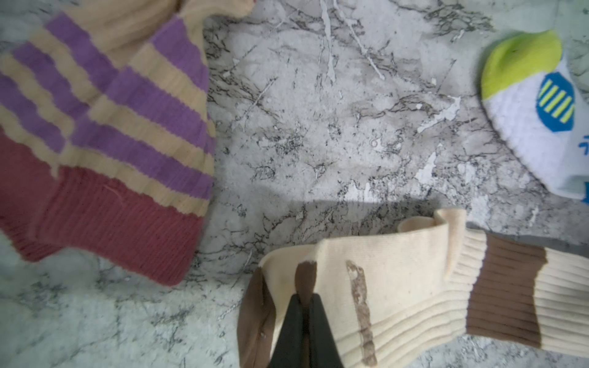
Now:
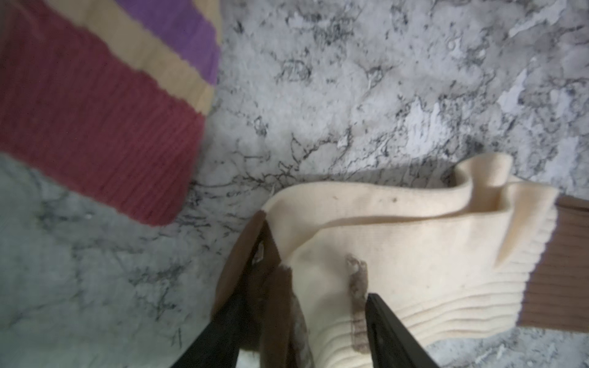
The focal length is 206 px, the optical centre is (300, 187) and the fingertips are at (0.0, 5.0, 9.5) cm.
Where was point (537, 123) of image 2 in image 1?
[450, 188]
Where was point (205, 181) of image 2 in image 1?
[204, 250]
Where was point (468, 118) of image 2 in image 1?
[393, 190]
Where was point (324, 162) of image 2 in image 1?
[287, 231]
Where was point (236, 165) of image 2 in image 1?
[225, 237]
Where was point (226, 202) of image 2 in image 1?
[218, 264]
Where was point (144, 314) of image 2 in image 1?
[160, 347]
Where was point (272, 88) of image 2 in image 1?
[248, 185]
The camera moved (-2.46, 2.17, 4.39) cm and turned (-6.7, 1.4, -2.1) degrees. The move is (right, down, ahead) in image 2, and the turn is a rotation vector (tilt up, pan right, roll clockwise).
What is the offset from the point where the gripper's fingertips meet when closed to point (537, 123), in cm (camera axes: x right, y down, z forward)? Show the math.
Same point in image 1: (450, 188)
Lens distortion: small
With the camera's turn undone = (450, 188) rotated by (6.7, -1.4, 2.1) degrees = (443, 169)
Parallax in x = 443 − 537 = -94 px
Pixels from centre = 443 − 300 = 143 px
Depth = (focal length × move right − pixels from centre × move ahead) / parallax = (206 × (-2.46) − 143 × 4.39) / (-94) = (-506.76 − 627.77) / (-94) = -1134.53 / (-94) = 12.1 cm
Right of the camera ≈ 13.9 cm
Down from the camera ≈ -3.6 cm
From the fingertips = (right, down, depth) − fingertips = (13.9, -3.6, 12.1) − (0.0, 5.0, 9.5) = (13.9, -8.6, 2.6) cm
Would the fingertips close on that exact spot? no
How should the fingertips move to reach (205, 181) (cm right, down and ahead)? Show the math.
Same point in image 1: (204, 250)
Lens distortion: small, but non-square pixels can throw off triangulation
Depth by eye ≈ 8.8 cm
Right of the camera = (x − centre x) × depth / focal length = (205 − 300) × 8.8 / 206 = -4.1 cm
Down from the camera = (y − centre y) × depth / focal length = (181 − 187) × 8.8 / 206 = -0.3 cm
From the fingertips = (right, down, depth) − fingertips = (-4.1, -0.3, 8.8) − (0.0, 5.0, 9.5) = (-4.1, -5.3, -0.7) cm
Would the fingertips close on that exact spot? no
